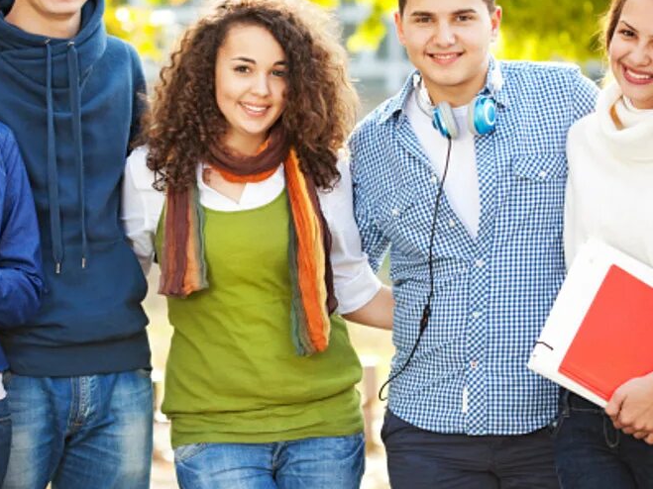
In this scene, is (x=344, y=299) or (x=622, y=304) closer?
(x=622, y=304)

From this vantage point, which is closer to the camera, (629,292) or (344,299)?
(629,292)

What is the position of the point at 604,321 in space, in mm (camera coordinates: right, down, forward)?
(689, 190, 3840)

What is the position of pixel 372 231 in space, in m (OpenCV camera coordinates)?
(0.13, -0.04, 4.44)

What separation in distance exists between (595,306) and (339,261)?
35.6 inches

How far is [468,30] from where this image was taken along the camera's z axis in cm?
423

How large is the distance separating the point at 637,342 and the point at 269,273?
1.01m

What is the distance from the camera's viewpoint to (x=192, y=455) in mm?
4219

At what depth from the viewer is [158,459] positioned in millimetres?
10271

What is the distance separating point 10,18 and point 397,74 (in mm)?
30166

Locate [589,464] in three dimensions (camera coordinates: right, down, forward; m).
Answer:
(0.67, 0.56, 3.94)

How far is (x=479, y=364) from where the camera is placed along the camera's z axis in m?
4.13

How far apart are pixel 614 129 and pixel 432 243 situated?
0.59m

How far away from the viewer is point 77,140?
4.36 meters

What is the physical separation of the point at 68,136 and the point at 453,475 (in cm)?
144

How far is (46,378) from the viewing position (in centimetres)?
429

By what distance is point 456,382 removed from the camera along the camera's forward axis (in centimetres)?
415

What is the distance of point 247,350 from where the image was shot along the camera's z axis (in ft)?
13.8

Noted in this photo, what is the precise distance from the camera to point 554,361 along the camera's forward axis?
3868 millimetres

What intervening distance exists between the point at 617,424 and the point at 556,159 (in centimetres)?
75
